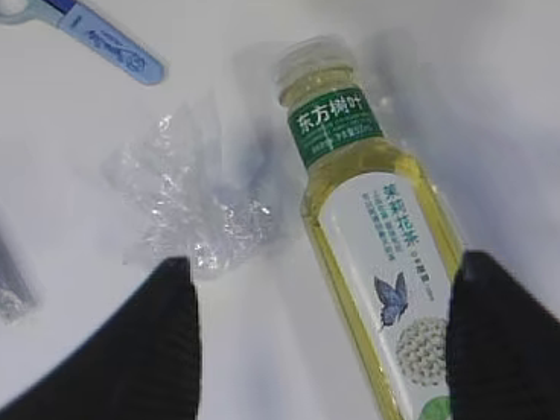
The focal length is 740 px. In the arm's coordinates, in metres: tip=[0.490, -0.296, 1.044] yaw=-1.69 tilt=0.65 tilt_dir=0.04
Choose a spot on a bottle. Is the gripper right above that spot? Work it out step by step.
Bottle: pixel (376, 256)
Going straight down, the gripper lands at: (366, 281)
Gap right in the image ≈ 0.005 m
Gap up in the image ≈ 0.011 m
Image right, in the arm's axes = (cos(yaw), sin(yaw)) = (cos(-1.69), sin(-1.69)) = (-0.119, -0.993)
Image up, in the arm's axes = (-sin(yaw), cos(yaw)) = (0.993, -0.119)
Move = gap right × image right + gap up × image up = 0.005 × (-0.119, -0.993) + 0.011 × (0.993, -0.119) = (0.010, -0.006) m
Goal = tip + move = (0.490, -0.296) + (0.010, -0.006) = (0.500, -0.302) m
Distance to move = √(0.010² + (-0.006)²) = 0.012 m
Lined up (within 0.02 m)? 0.012 < 0.02, so yes
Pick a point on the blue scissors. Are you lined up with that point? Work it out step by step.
Blue scissors: pixel (72, 17)
Going straight down, the gripper lands at: (366, 281)
Gap right in the image ≈ -0.167 m
Gap up in the image ≈ 0.148 m
Image right, in the arm's axes = (cos(yaw), sin(yaw)) = (cos(-1.69), sin(-1.69)) = (-0.119, -0.993)
Image up, in the arm's axes = (-sin(yaw), cos(yaw)) = (0.993, -0.119)
Move = gap right × image right + gap up × image up = -0.167 × (-0.119, -0.993) + 0.148 × (0.993, -0.119) = (0.167, 0.148) m
Goal = tip + move = (0.490, -0.296) + (0.167, 0.148) = (0.657, -0.148) m
Distance to move = √(0.167² + 0.148²) = 0.223 m
Lined up (within 0.02 m)? 0.223 ≥ 0.02, so no
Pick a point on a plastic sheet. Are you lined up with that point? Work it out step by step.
Plastic sheet: pixel (178, 195)
Going straight down, the gripper lands at: (366, 281)
Gap right in the image ≈ -0.101 m
Gap up in the image ≈ 0.045 m
Image right, in the arm's axes = (cos(yaw), sin(yaw)) = (cos(-1.69), sin(-1.69)) = (-0.119, -0.993)
Image up, in the arm's axes = (-sin(yaw), cos(yaw)) = (0.993, -0.119)
Move = gap right × image right + gap up × image up = -0.101 × (-0.119, -0.993) + 0.045 × (0.993, -0.119) = (0.057, 0.095) m
Goal = tip + move = (0.490, -0.296) + (0.057, 0.095) = (0.547, -0.201) m
Distance to move = √(0.057² + 0.095²) = 0.111 m
Lined up (within 0.02 m)? 0.111 ≥ 0.02, so no
